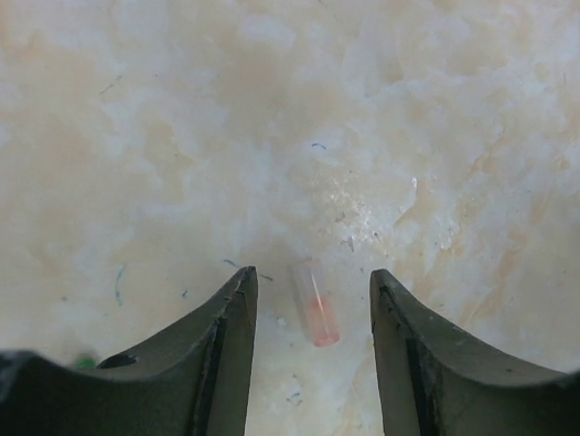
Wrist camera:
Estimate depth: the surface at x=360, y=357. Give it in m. 0.203
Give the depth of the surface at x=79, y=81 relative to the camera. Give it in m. 0.191
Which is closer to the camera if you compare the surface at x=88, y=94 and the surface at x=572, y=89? surface at x=88, y=94
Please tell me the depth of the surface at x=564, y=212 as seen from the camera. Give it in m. 0.219
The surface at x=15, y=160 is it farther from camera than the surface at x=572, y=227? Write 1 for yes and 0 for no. 0
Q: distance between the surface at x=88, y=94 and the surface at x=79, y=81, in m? 0.007
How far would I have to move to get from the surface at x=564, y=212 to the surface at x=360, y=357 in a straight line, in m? 0.132
